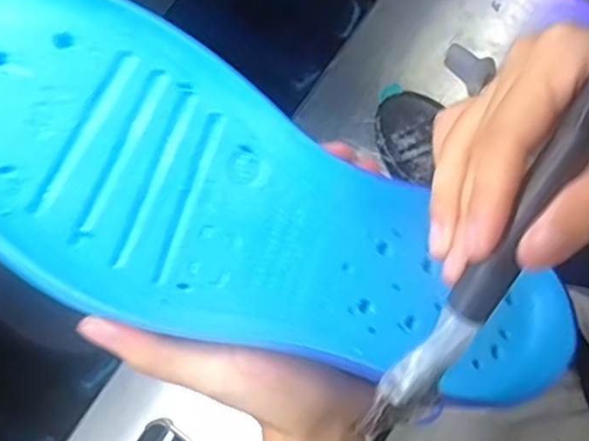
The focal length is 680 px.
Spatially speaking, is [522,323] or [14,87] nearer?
[14,87]

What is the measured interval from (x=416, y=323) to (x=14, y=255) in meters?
0.157

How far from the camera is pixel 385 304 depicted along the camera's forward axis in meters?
0.283

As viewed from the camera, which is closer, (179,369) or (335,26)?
(179,369)

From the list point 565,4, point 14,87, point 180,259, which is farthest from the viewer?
point 565,4

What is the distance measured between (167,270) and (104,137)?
53mm

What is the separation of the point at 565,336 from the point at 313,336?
0.369ft

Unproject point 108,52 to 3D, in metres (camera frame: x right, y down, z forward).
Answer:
(-0.066, -0.060, 0.246)

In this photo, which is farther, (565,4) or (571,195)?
(565,4)

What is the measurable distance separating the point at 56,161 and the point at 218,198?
0.059m

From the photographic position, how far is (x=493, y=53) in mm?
698

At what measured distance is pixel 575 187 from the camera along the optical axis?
0.209 metres

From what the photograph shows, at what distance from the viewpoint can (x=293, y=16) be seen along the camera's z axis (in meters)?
0.782

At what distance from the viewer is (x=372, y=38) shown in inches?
28.43

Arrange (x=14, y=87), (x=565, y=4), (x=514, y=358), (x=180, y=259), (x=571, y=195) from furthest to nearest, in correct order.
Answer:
(x=565, y=4)
(x=514, y=358)
(x=180, y=259)
(x=14, y=87)
(x=571, y=195)

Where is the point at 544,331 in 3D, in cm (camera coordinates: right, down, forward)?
(11.0, 4.9, 29.5)

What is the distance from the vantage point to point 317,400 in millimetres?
262

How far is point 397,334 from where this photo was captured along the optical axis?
0.284 m

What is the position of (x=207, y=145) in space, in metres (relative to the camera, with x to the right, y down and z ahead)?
(-0.033, -0.029, 0.262)

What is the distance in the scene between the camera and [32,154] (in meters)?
0.234

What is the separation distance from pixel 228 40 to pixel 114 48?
511mm

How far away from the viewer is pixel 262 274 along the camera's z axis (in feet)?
0.870

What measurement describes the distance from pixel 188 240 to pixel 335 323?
0.066 m
